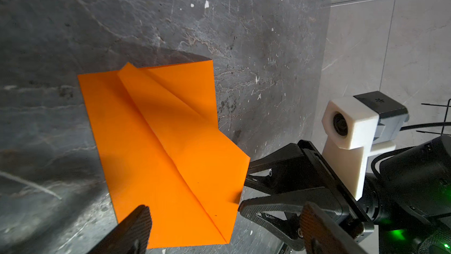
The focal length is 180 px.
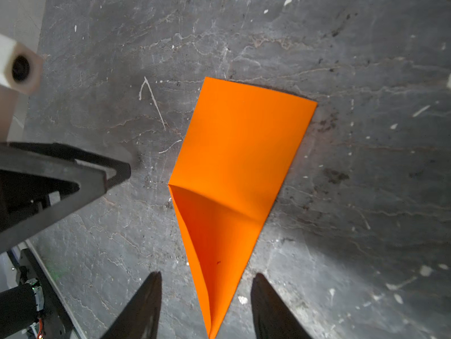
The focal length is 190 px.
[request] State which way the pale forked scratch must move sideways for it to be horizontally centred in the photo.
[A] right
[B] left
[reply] A
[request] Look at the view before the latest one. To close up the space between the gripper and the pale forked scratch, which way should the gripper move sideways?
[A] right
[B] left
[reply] B
